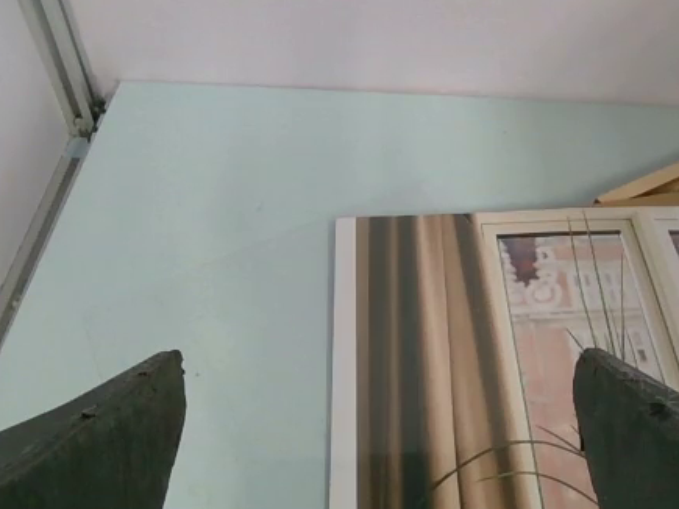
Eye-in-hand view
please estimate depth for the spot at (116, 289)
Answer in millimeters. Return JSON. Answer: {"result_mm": 525}
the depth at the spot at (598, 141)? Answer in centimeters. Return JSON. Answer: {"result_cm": 63.7}
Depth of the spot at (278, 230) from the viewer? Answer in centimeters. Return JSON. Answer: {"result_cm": 56.3}
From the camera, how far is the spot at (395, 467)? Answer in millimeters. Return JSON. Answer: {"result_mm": 421}
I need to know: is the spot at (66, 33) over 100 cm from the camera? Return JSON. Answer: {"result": false}
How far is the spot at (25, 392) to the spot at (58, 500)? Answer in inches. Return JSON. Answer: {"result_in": 16.4}
